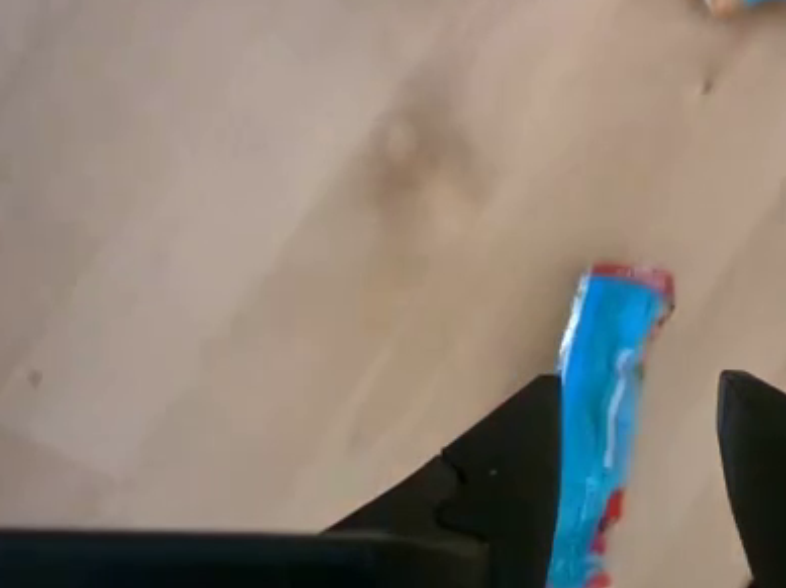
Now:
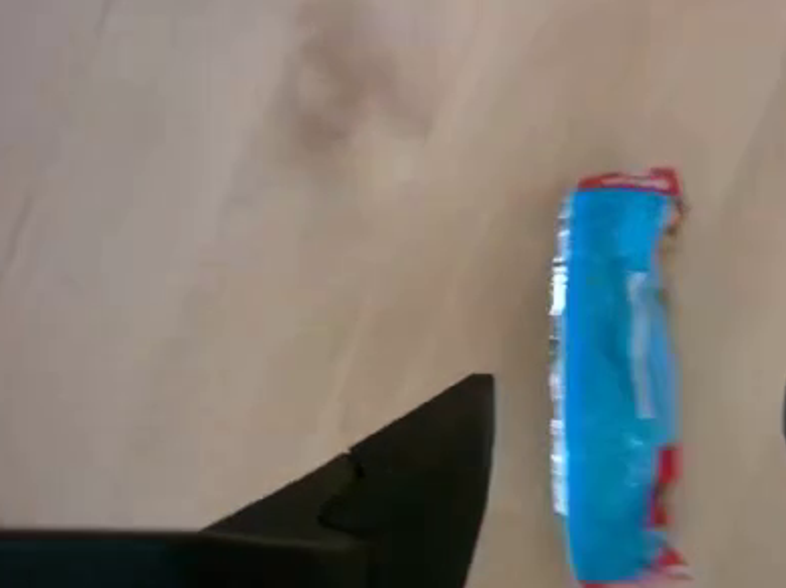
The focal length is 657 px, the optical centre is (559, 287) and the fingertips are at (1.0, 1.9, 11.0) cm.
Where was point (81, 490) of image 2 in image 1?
[123, 439]
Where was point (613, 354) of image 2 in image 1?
[594, 411]
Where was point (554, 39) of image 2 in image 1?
[600, 148]
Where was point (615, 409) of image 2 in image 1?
[588, 454]
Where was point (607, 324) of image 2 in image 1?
[595, 386]
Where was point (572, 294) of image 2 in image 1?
[574, 357]
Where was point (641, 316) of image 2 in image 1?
[621, 384]
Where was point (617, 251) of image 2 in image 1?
[616, 331]
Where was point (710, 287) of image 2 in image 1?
[676, 370]
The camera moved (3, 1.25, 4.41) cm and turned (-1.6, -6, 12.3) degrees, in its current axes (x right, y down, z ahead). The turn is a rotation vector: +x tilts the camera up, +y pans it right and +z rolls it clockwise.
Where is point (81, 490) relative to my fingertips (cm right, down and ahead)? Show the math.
Match in image 1: (123, 439)
Lens distortion: small
Without the rotation = (123, 439) rotated by (1.6, 6, -12.3) degrees = (255, 488)
Parallax in x = 255 - 81 = 174 px
Pixels from centre = 255 - 559 = -304 px
Depth = (focal length * move right - pixels from centre * move ahead) / parallax = (657 * 3 - (-304) * 4.41) / 174 = (1971 - (-1340.64)) / 174 = 3311.64 / 174 = 19.0 cm
Right of the camera ~ -14.0 cm
Down from the camera ~ 5.9 cm
Offset = (right, down, depth) - fingertips = (-14.0, 5.9, 19.0) - (1.0, 1.9, 11.0) = (-15.0, 4.0, 8.0) cm
Is that point where the fingertips would close? no
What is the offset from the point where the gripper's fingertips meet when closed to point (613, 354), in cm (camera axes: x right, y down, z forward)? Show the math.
Match in image 1: (594, 411)
Lens distortion: small
Without the rotation = (594, 411) rotated by (1.6, 6, -12.3) degrees = (687, 376)
Parallax in x = 687 - 613 = 74 px
Pixels from centre = 687 - 559 = 128 px
Depth = (focal length * move right - pixels from centre * move ahead) / parallax = (657 * 3 - 128 * 4.41) / 74 = (1971 - 564.48) / 74 = 1406.52 / 74 = 19.0 cm
Right of the camera = (x - centre x) * depth / focal length = (613 - 559) * 19.0 / 657 = 1.6 cm
Down from the camera = (y - centre y) * depth / focal length = (354 - 287) * 19.0 / 657 = 1.9 cm
Offset = (right, down, depth) - fingertips = (1.6, 1.9, 19.0) - (1.0, 1.9, 11.0) = (0.6, 0.0, 8.0) cm
Is that point where the fingertips would close? no
